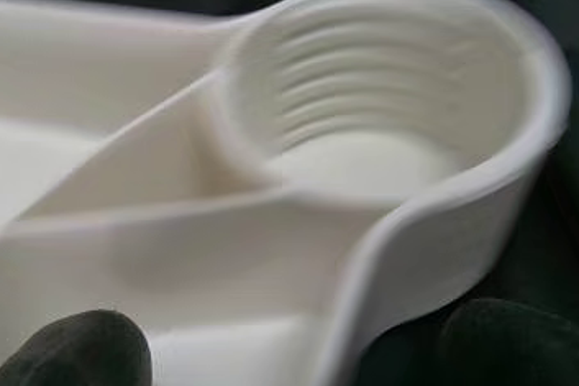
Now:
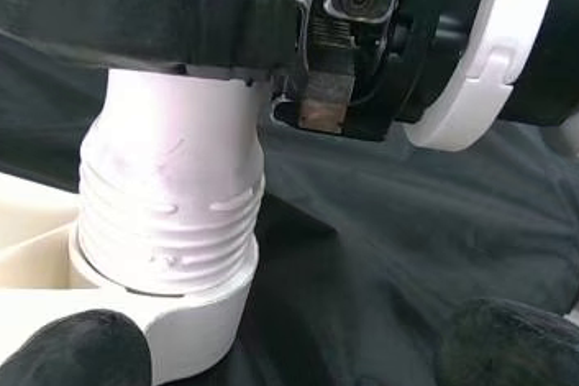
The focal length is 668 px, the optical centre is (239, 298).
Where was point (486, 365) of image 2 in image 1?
on the gripper
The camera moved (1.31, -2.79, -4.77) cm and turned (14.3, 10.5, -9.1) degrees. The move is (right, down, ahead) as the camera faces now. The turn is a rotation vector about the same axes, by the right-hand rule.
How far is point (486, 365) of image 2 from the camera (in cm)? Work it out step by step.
In image 1: it moves with the camera, so can't triangulate
Depth ≈ 8.8 cm
